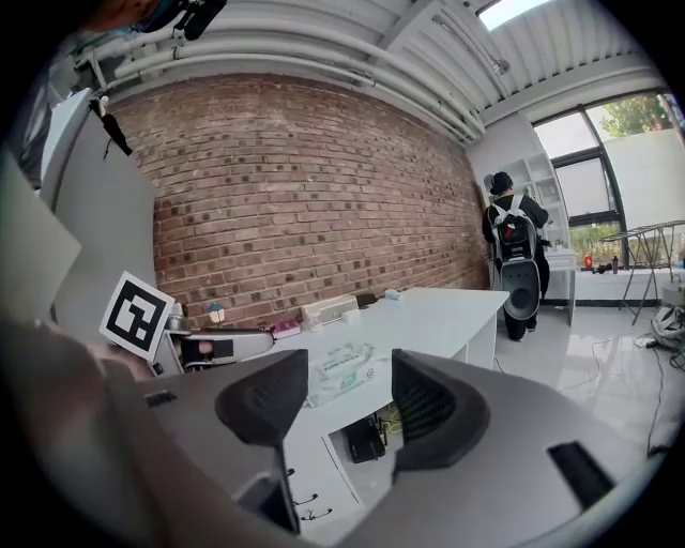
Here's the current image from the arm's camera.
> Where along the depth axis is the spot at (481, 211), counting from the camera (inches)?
73.5in
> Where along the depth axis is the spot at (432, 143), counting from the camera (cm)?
141.5cm
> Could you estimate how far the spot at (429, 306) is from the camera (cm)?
65.3cm
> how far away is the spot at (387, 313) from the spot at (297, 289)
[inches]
17.4in
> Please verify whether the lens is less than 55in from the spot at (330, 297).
yep
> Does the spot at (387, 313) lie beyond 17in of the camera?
yep
